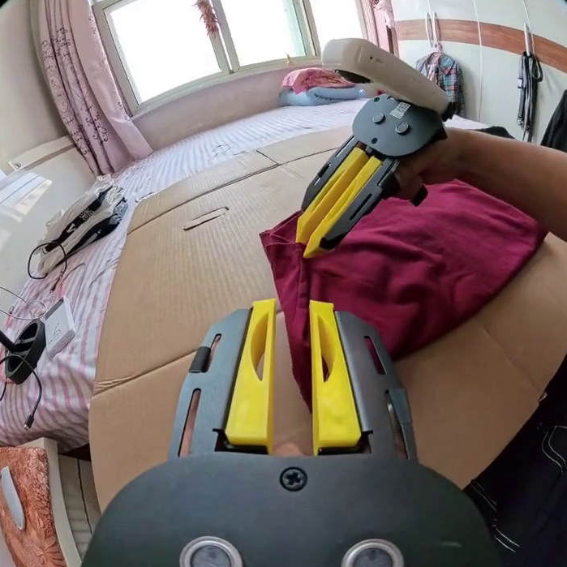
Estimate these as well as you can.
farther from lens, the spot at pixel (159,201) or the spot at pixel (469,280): spot at pixel (159,201)
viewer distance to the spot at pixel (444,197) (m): 0.556
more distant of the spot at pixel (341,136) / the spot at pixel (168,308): spot at pixel (341,136)
